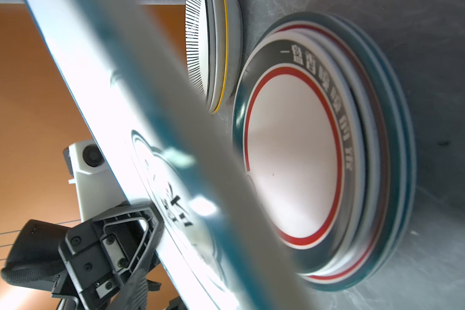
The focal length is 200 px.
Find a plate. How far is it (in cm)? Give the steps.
Position in the image: (300, 149)
Edge pixels: (259, 44), (345, 233)
Span in the image = √((345 − 259)² + (233 − 44)²) = 208 px
Physical span ≈ 14.8 cm
Depth = focal length × physical span ÷ span in the image = 200 × 14.8 ÷ 208 = 14.2 cm
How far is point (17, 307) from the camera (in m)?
0.632
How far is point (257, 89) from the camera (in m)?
0.202
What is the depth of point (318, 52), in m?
0.115
